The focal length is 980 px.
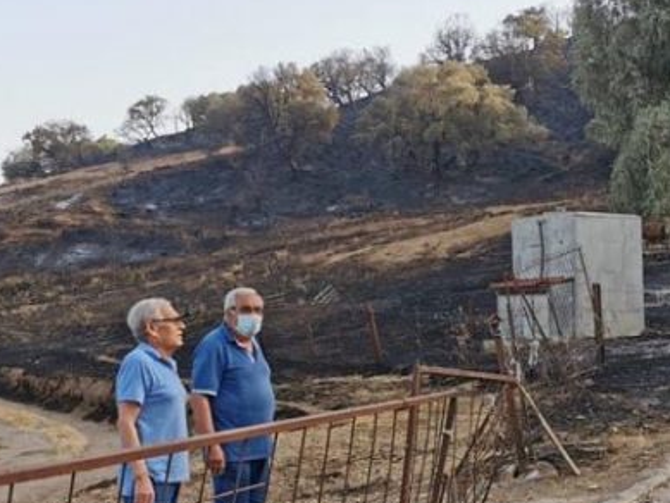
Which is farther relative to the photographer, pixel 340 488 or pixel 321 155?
pixel 321 155

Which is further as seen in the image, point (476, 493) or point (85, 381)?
point (85, 381)

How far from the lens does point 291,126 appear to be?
63.9 m

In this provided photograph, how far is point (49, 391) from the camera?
20380 mm

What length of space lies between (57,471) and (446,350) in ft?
53.0

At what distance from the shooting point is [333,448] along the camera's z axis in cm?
1078

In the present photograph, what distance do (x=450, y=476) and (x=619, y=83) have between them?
93.8 ft

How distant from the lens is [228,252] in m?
46.6

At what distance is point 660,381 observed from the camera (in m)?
12.7

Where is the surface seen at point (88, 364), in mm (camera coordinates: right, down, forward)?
(-5649, 2614, 22796)

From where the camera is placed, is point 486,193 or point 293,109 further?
point 293,109

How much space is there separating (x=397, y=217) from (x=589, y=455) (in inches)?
1579

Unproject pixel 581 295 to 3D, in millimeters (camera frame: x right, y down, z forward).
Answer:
(4344, 769, 17007)

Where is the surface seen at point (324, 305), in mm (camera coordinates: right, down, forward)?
(-281, 1534, 27538)

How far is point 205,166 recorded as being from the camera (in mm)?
66845

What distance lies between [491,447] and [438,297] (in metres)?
18.9

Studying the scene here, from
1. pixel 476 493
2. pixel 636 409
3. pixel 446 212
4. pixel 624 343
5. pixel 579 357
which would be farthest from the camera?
pixel 446 212

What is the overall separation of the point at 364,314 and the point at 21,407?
828 centimetres

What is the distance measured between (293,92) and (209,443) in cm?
6331

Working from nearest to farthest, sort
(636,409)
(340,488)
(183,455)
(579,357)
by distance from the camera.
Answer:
1. (183,455)
2. (340,488)
3. (636,409)
4. (579,357)

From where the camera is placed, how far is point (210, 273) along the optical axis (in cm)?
4035

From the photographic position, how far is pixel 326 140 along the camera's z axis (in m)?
64.1

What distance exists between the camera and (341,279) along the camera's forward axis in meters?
32.3
